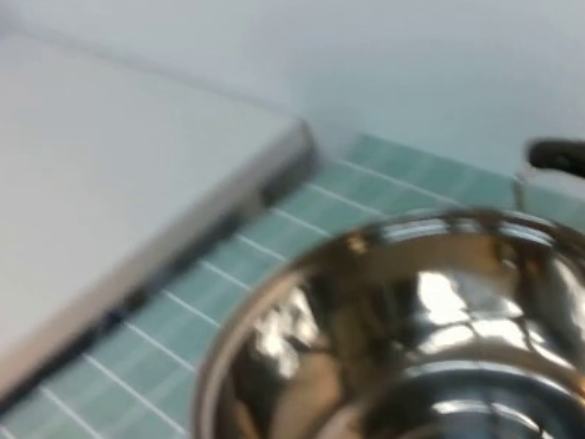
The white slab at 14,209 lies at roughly 93 cm from the camera.
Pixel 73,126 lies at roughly 103 cm from the camera.
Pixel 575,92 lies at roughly 63 cm from the camera.
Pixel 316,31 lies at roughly 79 cm from the camera.
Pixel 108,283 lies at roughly 81 cm from the camera.
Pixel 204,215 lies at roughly 86 cm from the camera.
